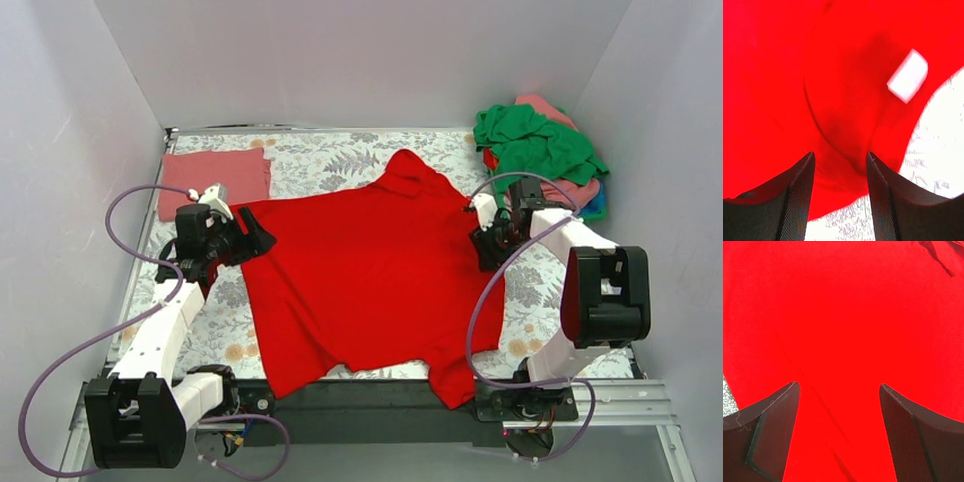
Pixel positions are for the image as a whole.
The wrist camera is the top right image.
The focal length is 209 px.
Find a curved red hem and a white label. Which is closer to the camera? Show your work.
Curved red hem: pixel (842, 158), depth ≈ 16.9 cm
White label: pixel (908, 76), depth ≈ 13.4 cm
Comparison: 13.4 < 16.9
Answer: white label
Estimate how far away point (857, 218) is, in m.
0.199
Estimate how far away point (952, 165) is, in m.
0.166
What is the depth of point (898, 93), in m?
0.138
